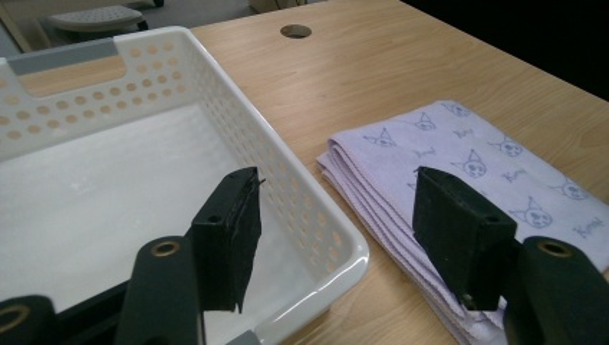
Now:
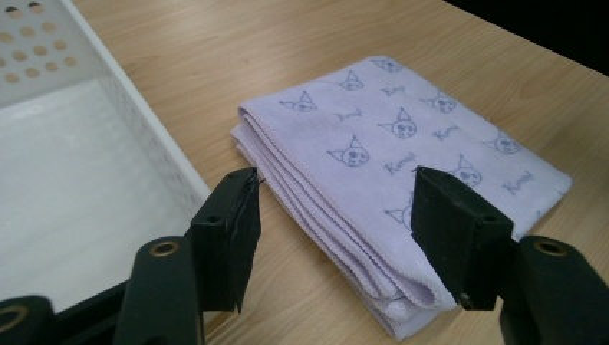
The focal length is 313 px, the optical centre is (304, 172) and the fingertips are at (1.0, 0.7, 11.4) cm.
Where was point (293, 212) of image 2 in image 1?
[380, 234]
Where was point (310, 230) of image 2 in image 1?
[396, 252]
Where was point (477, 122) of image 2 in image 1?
[544, 168]
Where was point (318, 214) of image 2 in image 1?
[403, 239]
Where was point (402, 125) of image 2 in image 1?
[473, 165]
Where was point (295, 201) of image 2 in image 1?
[381, 226]
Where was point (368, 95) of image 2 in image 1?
[441, 136]
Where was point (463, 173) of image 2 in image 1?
[533, 213]
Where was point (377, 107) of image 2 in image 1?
[449, 147]
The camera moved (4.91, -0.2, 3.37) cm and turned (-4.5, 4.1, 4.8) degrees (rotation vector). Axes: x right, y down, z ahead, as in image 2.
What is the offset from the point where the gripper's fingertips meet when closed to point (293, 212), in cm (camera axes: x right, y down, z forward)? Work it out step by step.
Same point in image 1: (380, 234)
Lens distortion: small
Without the rotation = (380, 234) rotated by (4.5, -4.1, -4.8) degrees = (360, 203)
Disparity in x = 360 - 293 = 67 px
Pixels from centre = 360 - 304 = 56 px
Depth = (focal length · move right - pixels from centre · move ahead) / disparity = (313 · 4.91 - 56 · 3.37) / 67 = (1536.83 - 188.72) / 67 = 1348.11 / 67 = 20.1 cm
Right of the camera = (x - centre x) · depth / focal length = (293 - 304) · 20.1 / 313 = -0.7 cm
Down from the camera = (y - centre y) · depth / focal length = (212 - 172) · 20.1 / 313 = 2.6 cm
From the fingertips = (right, down, depth) - fingertips = (-0.7, 2.6, 20.1) - (1.0, 0.7, 11.4) = (-1.7, 1.9, 8.7) cm
Would closing now pinch that exact spot? no
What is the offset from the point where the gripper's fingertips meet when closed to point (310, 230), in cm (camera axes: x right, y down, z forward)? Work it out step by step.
Same point in image 1: (396, 252)
Lens distortion: small
Without the rotation = (396, 252) rotated by (4.5, -4.1, -4.8) degrees = (376, 218)
Disparity in x = 376 - 310 = 66 px
Pixels from centre = 376 - 304 = 72 px
Depth = (focal length · move right - pixels from centre · move ahead) / disparity = (313 · 4.91 - 72 · 3.37) / 66 = (1536.83 - 242.64) / 66 = 1294.19 / 66 = 19.6 cm
Right of the camera = (x - centre x) · depth / focal length = (310 - 304) · 19.6 / 313 = 0.4 cm
Down from the camera = (y - centre y) · depth / focal length = (230 - 172) · 19.6 / 313 = 3.6 cm
From the fingertips = (right, down, depth) - fingertips = (0.4, 3.6, 19.6) - (1.0, 0.7, 11.4) = (-0.6, 2.9, 8.2) cm
Would closing now pinch that exact spot? no
